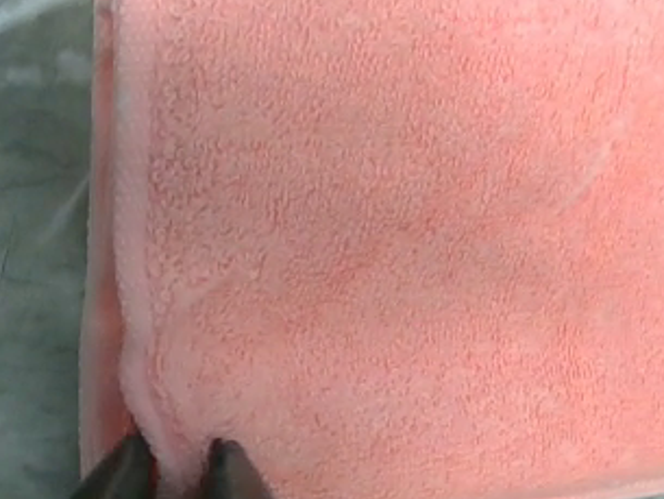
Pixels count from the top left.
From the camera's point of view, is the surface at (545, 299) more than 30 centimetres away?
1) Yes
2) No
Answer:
2
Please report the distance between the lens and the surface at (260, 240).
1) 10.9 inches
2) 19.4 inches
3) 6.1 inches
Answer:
3
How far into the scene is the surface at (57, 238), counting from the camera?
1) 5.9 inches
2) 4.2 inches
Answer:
1
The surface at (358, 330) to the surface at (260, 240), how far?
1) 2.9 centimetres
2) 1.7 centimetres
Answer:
1
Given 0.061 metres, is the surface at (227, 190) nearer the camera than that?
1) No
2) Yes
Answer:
1
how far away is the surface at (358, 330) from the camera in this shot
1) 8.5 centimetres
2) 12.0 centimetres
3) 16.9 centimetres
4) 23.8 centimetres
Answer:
3
